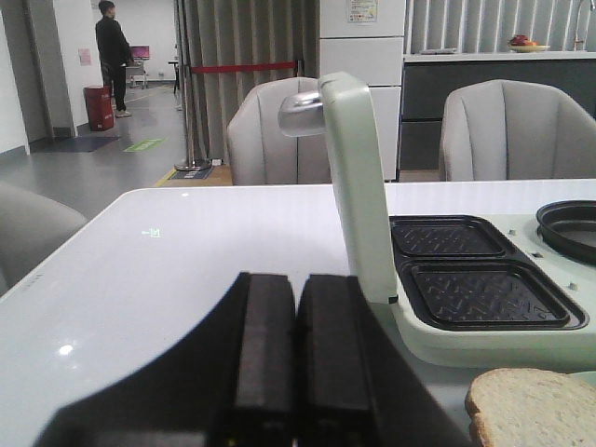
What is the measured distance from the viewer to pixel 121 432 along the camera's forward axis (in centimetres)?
6.0

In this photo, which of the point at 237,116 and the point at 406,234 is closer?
the point at 406,234

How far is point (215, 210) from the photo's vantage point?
81.1cm

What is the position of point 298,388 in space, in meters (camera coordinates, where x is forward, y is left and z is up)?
(0.078, 0.000, -0.032)

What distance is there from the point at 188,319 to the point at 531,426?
328 mm

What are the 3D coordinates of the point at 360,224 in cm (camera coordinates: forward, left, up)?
(32.6, -4.4, -1.6)

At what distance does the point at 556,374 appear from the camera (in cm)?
33.5

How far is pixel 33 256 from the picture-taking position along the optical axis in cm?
70.3

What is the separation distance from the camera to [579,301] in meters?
0.393

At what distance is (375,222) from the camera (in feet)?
1.066

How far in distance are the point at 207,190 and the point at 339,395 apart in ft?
2.874

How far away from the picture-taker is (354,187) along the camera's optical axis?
0.318 meters

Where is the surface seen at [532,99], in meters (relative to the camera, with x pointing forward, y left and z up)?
(1.357, -0.688, 0.306)

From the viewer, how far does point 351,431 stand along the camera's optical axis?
0.071m

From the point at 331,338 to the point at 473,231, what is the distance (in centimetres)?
51.0

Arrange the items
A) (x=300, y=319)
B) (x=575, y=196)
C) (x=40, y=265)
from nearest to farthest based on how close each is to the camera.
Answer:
1. (x=300, y=319)
2. (x=40, y=265)
3. (x=575, y=196)

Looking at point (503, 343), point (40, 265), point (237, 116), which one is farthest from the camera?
point (237, 116)

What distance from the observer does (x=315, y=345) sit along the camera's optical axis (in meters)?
0.086

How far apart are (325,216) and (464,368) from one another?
0.403 metres

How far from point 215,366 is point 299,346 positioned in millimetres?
18

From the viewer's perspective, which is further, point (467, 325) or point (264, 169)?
point (264, 169)

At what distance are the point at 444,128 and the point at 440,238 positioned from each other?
0.851 metres

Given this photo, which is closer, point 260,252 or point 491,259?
point 491,259
